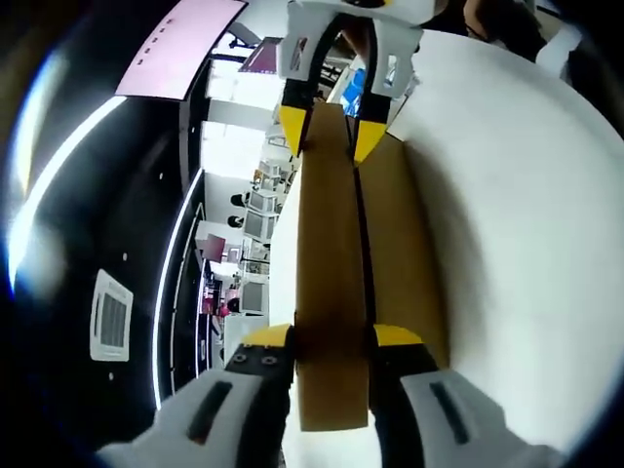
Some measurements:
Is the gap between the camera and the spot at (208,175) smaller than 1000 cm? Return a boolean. True
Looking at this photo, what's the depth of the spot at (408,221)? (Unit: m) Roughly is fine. Approx. 0.18 m.
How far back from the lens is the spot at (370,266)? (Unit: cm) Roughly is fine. Approx. 14 cm.
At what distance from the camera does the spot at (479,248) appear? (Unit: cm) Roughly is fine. Approx. 14 cm.
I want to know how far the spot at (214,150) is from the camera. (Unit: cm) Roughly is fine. Approx. 435 cm.
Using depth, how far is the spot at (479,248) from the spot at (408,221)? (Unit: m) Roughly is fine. Approx. 0.07 m.
